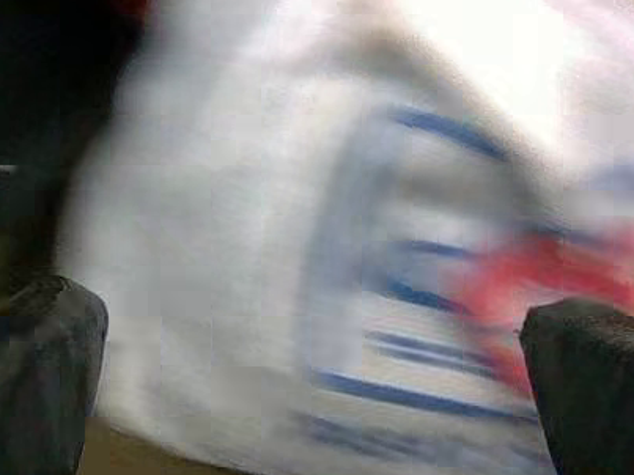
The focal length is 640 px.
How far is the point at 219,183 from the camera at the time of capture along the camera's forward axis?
21.3 centimetres

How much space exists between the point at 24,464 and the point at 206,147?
16.3 cm

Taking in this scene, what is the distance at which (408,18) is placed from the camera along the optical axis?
8.26 inches

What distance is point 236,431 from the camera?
0.697 ft

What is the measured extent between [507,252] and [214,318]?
9.5cm

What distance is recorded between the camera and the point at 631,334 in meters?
0.082

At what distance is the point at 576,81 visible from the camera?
212 millimetres

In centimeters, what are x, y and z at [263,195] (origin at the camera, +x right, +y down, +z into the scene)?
(-1.7, -1.3, 20.7)

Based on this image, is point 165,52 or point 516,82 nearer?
point 516,82

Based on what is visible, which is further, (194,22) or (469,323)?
(194,22)

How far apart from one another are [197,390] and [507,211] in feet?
0.382

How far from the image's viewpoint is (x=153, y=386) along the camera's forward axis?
228 millimetres

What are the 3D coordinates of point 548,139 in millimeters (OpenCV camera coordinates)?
(68, -28, 198)

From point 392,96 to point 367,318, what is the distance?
2.74 inches

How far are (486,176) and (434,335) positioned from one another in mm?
52

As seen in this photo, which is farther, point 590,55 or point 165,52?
point 165,52

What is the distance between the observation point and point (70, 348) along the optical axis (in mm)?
77

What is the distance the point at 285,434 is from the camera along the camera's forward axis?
21.0cm

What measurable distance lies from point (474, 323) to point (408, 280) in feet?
0.080

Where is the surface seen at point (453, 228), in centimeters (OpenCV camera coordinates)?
(4.2, -0.2, 20.4)

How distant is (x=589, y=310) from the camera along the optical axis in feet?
0.308
